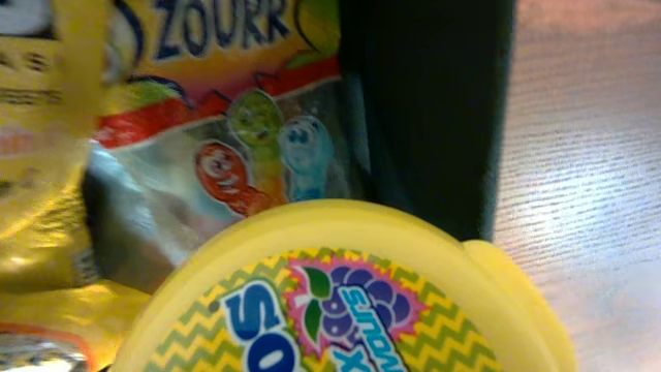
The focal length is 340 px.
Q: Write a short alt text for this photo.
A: Sweets packets in a dark box
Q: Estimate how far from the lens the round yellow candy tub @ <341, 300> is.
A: 6.1 centimetres
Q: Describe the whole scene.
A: The photo looks closely at several brightly coloured packets inside a dark box. A rounded yellow lid with a zigzag pattern fills the lower part of the view, with shiny yellow packaging to the left. To the right of the box is a wood-grained surface with light reflecting off it.
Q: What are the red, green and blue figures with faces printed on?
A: A partly clear sweets bag
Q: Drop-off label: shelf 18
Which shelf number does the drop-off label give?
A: Shelf 18
